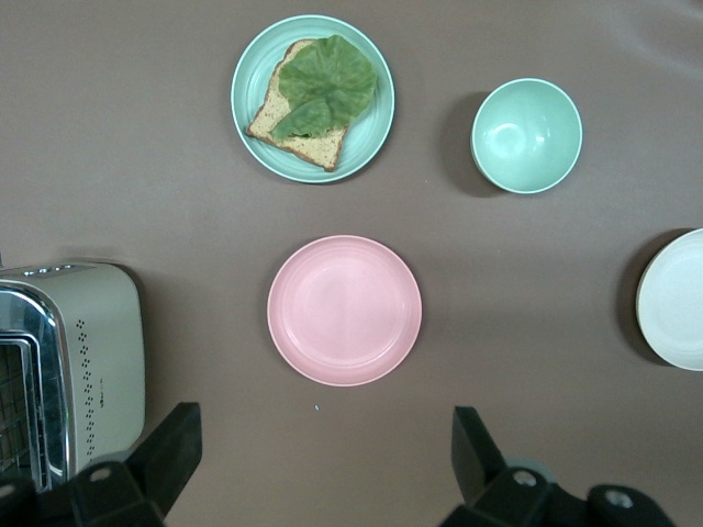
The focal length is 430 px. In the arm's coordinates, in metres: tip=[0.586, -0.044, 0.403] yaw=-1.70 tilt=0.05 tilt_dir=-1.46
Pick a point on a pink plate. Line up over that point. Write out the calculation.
Pink plate: pixel (345, 306)
Spot straight below the gripper: (333, 292)
Gap right in the picture ≈ 0.016 m
Gap up in the picture ≈ -0.020 m
Picture right, in the arm's axes = (cos(yaw), sin(yaw)) = (cos(-1.70), sin(-1.70)) = (-0.129, -0.992)
Picture up, in the arm's axes = (-sin(yaw), cos(yaw)) = (0.992, -0.129)
Move = gap right * picture right + gap up * picture up = 0.016 * (-0.129, -0.992) + (-0.020) * (0.992, -0.129) = (-0.022, -0.013) m
New position = tip + move = (0.586, -0.044) + (-0.022, -0.013) = (0.564, -0.057) m
Length of the move = sqrt((-0.022)^2 + (-0.013)^2) = 0.026 m
Already lined up (within 0.02 m)? 0.026 >= 0.02, so no
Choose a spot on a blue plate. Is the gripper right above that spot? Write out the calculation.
Blue plate: pixel (367, 134)
Spot straight below the gripper: (333, 292)
Gap right in the picture ≈ 0.046 m
Gap up in the picture ≈ 0.203 m
Picture right, in the arm's axes = (cos(yaw), sin(yaw)) = (cos(-1.70), sin(-1.70)) = (-0.129, -0.992)
Picture up, in the arm's axes = (-sin(yaw), cos(yaw)) = (0.992, -0.129)
Move = gap right * picture right + gap up * picture up = 0.046 * (-0.129, -0.992) + 0.203 * (0.992, -0.129) = (0.195, -0.072) m
New position = tip + move = (0.586, -0.044) + (0.195, -0.072) = (0.781, -0.116) m
Length of the move = sqrt(0.195^2 + (-0.072)^2) = 0.208 m
Lined up (within 0.02 m)? 0.208 >= 0.02, so no
